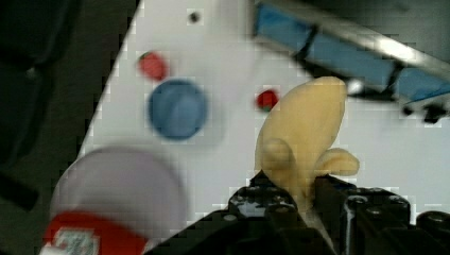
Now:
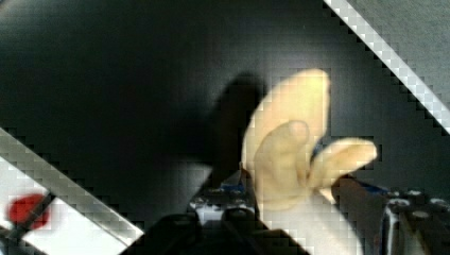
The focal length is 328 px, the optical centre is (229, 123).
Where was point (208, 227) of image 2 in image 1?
on the gripper
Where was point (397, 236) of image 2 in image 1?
on the gripper
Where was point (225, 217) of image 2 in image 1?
on the gripper
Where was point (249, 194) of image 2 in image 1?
on the gripper
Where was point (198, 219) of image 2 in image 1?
on the gripper
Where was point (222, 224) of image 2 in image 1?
on the gripper
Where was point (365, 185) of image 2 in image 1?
on the gripper
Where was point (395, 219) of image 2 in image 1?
on the gripper
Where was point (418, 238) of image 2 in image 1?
on the gripper
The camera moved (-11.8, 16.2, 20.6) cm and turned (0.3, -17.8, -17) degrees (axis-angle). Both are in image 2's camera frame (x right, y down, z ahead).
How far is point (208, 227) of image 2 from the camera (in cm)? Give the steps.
Same point in image 1: it moves with the camera, so can't triangulate
Depth by eye ≈ 10.9 cm
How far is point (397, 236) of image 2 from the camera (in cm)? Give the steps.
Same point in image 1: it moves with the camera, so can't triangulate
Depth by eye ≈ 11.7 cm
